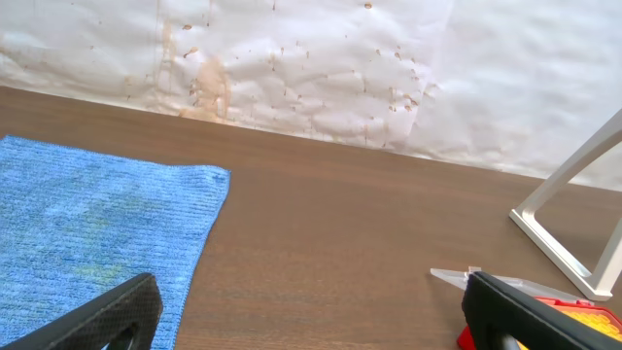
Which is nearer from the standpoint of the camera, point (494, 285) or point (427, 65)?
point (494, 285)

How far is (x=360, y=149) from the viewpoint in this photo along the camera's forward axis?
62.8 centimetres

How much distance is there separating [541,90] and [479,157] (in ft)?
0.540

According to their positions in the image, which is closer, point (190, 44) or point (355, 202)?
point (355, 202)

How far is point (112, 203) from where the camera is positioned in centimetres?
35.0

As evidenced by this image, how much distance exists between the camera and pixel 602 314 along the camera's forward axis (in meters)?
0.272

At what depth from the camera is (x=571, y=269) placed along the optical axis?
0.398m

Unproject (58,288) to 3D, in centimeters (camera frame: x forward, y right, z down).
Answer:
(25.4, -20.0, 9.1)

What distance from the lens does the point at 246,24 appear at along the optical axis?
0.530 m

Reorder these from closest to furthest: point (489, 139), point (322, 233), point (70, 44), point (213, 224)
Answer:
point (213, 224) → point (322, 233) → point (70, 44) → point (489, 139)

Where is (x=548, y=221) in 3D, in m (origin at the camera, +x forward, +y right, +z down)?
(0.526, 0.412, 0.076)

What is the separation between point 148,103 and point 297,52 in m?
0.294

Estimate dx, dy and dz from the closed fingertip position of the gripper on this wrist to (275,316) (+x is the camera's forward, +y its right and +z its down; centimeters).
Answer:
(18.0, -2.5, 8.7)

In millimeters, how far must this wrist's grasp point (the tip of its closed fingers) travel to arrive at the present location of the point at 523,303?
56

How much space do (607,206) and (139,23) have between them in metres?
0.944

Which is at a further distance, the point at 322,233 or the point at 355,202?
the point at 355,202

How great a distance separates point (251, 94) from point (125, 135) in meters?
0.222

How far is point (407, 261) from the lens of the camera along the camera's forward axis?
372 mm

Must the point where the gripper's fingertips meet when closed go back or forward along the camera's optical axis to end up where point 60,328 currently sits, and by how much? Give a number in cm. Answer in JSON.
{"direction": "back", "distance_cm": 2.9}

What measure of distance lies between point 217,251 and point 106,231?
11.1cm

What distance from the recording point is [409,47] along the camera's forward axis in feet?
1.823

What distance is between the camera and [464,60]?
57.1cm

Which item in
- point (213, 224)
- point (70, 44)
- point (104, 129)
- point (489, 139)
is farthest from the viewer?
point (489, 139)

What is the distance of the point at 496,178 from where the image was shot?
64.0cm

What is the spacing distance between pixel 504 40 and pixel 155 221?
632 mm

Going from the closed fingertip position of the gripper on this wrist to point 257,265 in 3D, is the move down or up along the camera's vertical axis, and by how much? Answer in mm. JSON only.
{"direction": "down", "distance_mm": 55}

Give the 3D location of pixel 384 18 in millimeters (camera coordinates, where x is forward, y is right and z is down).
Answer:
(534, 137, -268)
